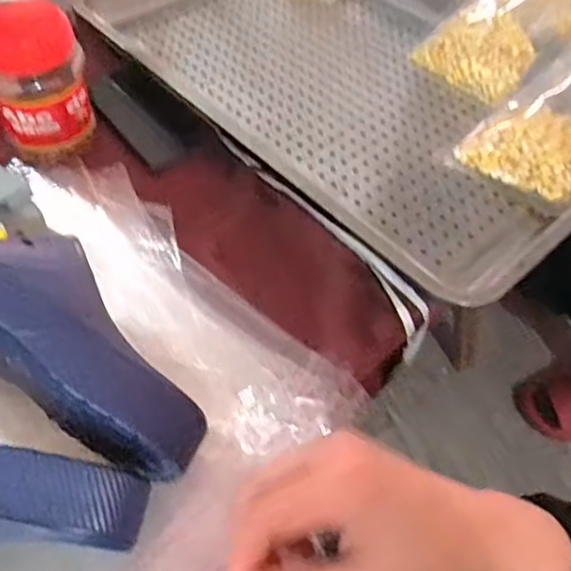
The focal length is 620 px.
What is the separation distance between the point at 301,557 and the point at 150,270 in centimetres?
28.1

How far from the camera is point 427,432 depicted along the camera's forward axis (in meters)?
1.245

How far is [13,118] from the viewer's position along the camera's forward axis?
565 mm

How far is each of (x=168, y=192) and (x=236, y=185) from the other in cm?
6.8

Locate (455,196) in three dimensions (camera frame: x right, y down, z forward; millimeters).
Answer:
(167, -89, 629)

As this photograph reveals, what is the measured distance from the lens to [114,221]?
1.837 ft

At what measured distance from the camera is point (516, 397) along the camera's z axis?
136.0cm

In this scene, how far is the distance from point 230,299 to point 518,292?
959 millimetres

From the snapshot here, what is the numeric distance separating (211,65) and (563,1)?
1.391 feet

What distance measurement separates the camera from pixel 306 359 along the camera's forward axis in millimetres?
477

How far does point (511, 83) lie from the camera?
70.7 centimetres

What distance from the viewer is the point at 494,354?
4.534ft

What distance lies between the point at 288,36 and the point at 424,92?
0.189m

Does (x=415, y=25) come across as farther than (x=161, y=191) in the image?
Yes

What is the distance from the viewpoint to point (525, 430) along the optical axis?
1.332 meters

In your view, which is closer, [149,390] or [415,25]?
[149,390]

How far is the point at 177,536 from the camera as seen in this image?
0.395 meters

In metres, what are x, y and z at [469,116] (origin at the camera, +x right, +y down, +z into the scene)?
(0.204, -0.190, 0.706)

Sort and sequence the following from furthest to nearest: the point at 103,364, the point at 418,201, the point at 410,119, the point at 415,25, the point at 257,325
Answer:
the point at 415,25
the point at 410,119
the point at 418,201
the point at 257,325
the point at 103,364

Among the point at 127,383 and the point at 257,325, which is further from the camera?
the point at 257,325

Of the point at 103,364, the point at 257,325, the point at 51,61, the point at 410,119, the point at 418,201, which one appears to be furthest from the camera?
the point at 410,119

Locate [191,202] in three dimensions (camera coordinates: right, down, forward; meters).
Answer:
(-0.093, -0.082, 0.598)

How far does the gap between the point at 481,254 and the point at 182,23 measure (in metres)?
0.481
